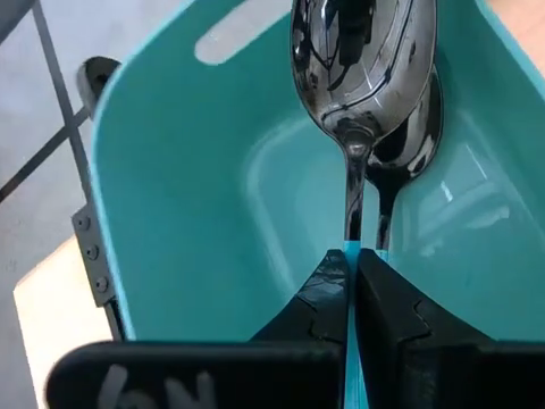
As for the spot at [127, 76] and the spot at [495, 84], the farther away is the spot at [127, 76].
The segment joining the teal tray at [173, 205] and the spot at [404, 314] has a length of 129 millimeters.
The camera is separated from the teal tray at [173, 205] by 173 millimeters.
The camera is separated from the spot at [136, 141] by 165 millimeters.
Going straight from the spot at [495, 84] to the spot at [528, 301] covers 84 millimeters.
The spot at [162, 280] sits 149 millimeters from the camera.
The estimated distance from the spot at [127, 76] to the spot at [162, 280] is 82 millimeters.
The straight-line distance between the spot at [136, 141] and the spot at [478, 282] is 156 millimeters.
